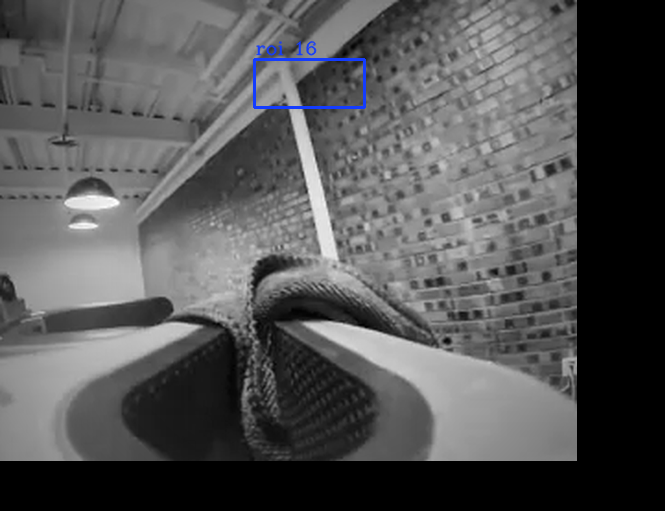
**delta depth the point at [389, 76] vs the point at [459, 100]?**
0.23 m

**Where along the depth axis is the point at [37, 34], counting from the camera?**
1.23 m

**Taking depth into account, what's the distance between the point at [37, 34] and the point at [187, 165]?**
2.24 m

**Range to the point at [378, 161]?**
1.52 m

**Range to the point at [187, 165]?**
3.34 m

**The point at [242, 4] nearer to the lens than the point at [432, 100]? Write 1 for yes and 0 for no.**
0

